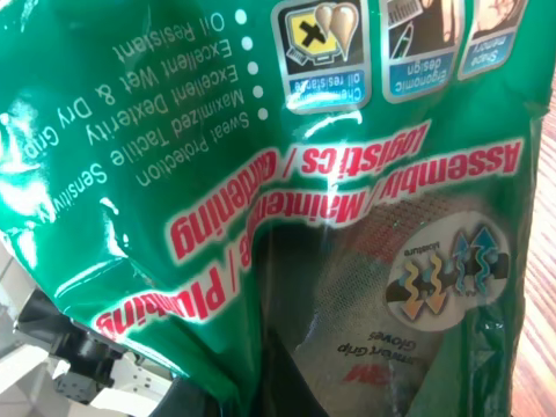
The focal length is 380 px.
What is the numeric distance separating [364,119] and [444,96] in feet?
0.059

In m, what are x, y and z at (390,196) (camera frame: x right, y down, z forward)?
(0.026, -0.003, 0.090)

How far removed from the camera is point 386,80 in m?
0.077

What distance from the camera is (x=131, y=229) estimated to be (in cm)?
6.3

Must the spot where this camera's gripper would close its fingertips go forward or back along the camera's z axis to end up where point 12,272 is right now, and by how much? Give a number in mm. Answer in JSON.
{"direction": "forward", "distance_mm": 2944}

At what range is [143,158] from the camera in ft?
0.206

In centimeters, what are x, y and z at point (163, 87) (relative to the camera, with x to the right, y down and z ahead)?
(-2.0, -2.2, 6.5)

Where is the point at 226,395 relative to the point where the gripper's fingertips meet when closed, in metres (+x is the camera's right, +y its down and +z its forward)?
(0.000, -0.001, -0.027)

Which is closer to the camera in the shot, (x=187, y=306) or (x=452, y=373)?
(x=187, y=306)

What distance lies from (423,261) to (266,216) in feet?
0.128

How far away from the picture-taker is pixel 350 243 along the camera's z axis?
0.091 meters

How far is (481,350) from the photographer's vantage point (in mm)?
104

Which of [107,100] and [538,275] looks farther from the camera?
[538,275]

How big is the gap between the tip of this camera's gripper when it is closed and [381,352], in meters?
0.035

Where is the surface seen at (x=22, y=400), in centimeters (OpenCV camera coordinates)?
(-214.8, 161.9, 294.3)

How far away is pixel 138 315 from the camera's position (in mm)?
66

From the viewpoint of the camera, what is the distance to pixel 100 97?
0.060 meters

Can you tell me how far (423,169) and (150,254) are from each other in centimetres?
6.3

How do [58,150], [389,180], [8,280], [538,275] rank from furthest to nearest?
[8,280] > [538,275] > [389,180] > [58,150]

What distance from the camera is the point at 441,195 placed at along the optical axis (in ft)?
0.300

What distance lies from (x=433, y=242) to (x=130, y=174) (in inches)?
2.79

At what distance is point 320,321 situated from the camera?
9.3cm

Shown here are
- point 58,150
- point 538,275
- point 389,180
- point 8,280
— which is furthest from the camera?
point 8,280

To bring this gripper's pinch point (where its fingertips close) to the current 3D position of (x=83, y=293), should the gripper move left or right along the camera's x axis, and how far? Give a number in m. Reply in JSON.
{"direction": "left", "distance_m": 0.025}

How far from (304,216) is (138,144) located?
0.042m

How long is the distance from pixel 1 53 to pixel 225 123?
0.131ft

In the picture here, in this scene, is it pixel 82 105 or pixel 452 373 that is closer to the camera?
pixel 82 105
